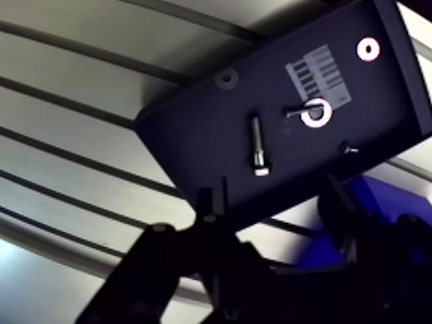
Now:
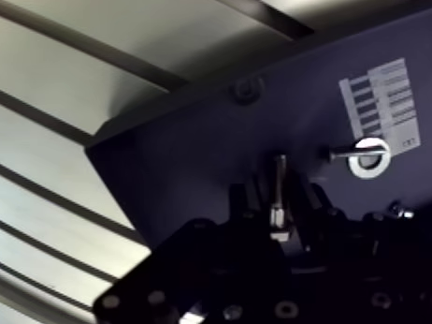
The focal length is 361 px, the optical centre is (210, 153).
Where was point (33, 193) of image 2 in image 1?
[89, 168]
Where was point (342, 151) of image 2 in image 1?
[295, 110]
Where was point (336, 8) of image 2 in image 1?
[277, 20]
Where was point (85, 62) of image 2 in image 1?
[123, 72]
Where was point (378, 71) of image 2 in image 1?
[310, 55]
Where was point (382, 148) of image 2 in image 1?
[323, 105]
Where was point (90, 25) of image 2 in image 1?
[124, 48]
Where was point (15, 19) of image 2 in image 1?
[69, 48]
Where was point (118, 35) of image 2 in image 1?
[143, 53]
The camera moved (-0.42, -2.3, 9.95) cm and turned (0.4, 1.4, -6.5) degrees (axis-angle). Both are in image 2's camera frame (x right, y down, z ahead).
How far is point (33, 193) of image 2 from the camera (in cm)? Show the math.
Match in image 1: (89, 168)
Lens distortion: too large to triangulate
Depth by eye ≈ 20.9 cm
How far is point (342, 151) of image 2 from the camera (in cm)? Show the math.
Match in image 1: (295, 110)
Lens distortion: too large to triangulate
Depth by eye ≈ 17.1 cm
